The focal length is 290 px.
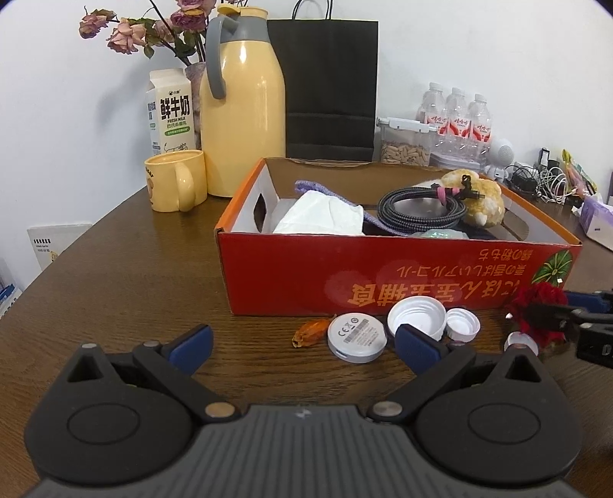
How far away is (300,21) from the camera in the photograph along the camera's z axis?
409mm

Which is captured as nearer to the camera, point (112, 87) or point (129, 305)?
point (129, 305)

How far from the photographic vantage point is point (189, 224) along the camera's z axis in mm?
352

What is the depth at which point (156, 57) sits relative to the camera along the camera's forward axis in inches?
19.81

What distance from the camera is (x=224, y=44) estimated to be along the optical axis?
1.065 ft

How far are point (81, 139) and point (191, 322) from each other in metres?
0.788

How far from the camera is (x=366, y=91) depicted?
464mm

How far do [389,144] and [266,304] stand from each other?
44.1 cm

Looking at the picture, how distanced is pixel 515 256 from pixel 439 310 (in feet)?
0.264

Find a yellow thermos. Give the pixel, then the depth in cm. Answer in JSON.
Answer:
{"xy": [245, 111], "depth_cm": 36.8}

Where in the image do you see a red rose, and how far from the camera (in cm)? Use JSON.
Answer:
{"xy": [541, 295], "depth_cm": 15.9}

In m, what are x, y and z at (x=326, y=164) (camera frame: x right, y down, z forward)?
(0.029, -0.121, 0.367)

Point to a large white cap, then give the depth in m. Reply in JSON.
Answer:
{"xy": [417, 316], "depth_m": 0.183}

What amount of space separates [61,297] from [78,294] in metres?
0.024

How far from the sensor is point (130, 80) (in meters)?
0.526

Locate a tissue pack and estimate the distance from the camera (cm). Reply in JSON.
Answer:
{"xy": [322, 218], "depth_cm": 24.4}

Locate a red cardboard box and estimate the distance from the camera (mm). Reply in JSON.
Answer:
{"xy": [383, 283], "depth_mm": 190}

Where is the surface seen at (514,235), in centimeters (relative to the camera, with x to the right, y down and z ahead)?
(26.0, -2.5, 28.5)

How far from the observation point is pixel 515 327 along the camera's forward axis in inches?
7.48

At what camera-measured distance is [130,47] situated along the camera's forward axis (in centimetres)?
31.8

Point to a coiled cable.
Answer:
[417, 207]

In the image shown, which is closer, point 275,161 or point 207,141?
point 275,161
